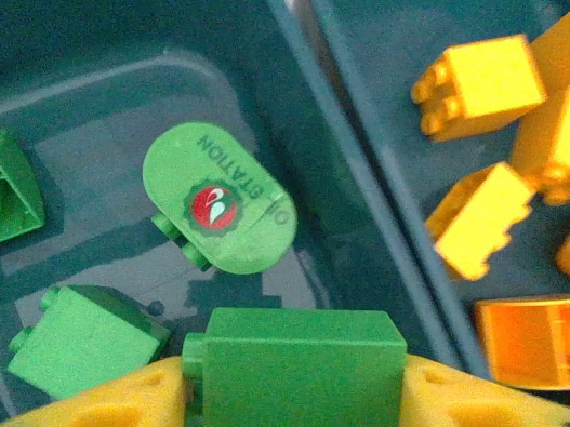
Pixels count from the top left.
Question: Suppose one were moved onto the camera's line of sight to the other, both keeping their distances. Which of the green brick located at (x=302, y=386) or the yellow brick located at (x=480, y=84) would do the blocking?
Answer: The green brick

Question: A list of the two items meant to run from right to left was accidentally written left to right. Which item heads that mistaken list, the yellow brick located at (x=480, y=84) or the green brick located at (x=302, y=386)?
Answer: The green brick

Question: Looking through the camera, which side of the yellow brick located at (x=480, y=84) does the green brick located at (x=302, y=386) not sit on, right or left?
Answer: Right

Question: For an observer way out past the green brick located at (x=302, y=386) and the yellow brick located at (x=480, y=84), facing the camera, which would be the foreground object, the yellow brick located at (x=480, y=84) or the green brick located at (x=302, y=386)?
Answer: The yellow brick

